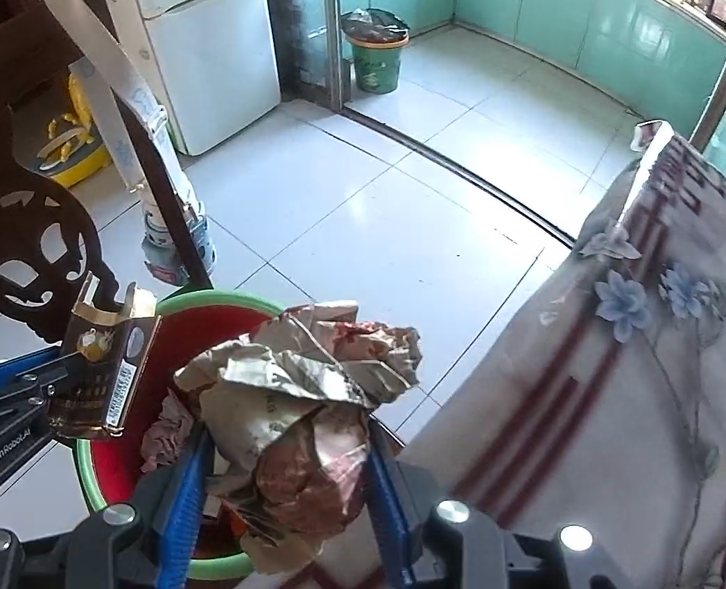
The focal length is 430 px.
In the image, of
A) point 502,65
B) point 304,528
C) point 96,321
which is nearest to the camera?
point 304,528

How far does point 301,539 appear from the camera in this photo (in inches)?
4.18

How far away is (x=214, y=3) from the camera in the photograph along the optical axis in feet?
3.638

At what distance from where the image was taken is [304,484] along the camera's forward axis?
3.91 inches

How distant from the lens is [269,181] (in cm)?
141.2

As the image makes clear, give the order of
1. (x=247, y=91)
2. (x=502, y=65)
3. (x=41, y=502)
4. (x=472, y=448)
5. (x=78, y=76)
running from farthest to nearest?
(x=502, y=65), (x=247, y=91), (x=41, y=502), (x=78, y=76), (x=472, y=448)

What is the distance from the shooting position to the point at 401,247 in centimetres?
126.7

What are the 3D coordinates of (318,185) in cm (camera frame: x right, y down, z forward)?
(-14.2, -36.9, 140.6)

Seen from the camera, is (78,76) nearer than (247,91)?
Yes

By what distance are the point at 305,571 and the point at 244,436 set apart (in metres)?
0.150

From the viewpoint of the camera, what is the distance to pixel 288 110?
5.442 feet

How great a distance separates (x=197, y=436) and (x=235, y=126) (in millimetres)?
1670

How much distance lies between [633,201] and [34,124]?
2443mm

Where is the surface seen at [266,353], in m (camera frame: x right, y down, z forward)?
(-0.026, 0.016, 0.111)

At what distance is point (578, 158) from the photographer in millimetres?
1600

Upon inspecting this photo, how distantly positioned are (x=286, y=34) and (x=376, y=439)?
71.77 inches

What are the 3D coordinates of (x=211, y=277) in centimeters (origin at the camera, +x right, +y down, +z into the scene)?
(-43.8, -5.3, 118.9)

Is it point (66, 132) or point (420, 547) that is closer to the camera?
point (420, 547)

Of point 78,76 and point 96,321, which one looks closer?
point 96,321

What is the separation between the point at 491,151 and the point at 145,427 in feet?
5.088

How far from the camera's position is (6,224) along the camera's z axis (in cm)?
33.3

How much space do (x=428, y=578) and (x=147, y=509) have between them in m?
0.059

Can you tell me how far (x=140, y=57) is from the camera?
1.149 meters
